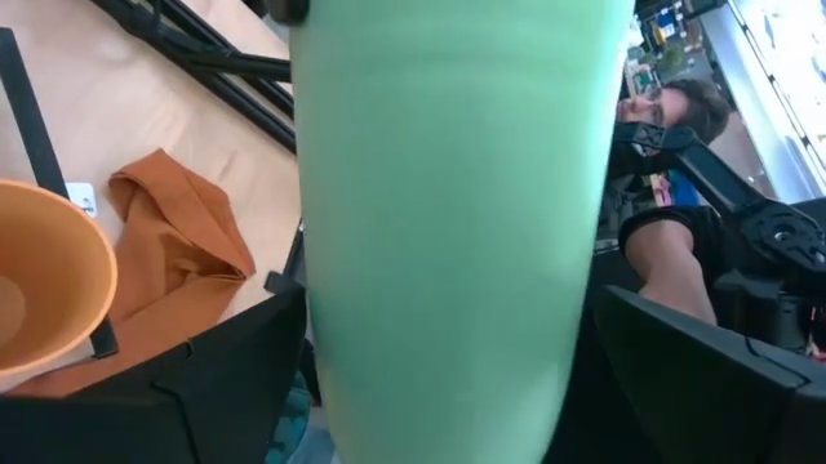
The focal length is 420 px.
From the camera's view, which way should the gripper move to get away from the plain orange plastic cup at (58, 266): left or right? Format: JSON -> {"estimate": "right"}
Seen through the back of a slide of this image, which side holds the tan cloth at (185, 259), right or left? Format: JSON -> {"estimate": "right"}
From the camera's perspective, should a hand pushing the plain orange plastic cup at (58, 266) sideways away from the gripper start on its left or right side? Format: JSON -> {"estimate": "right"}
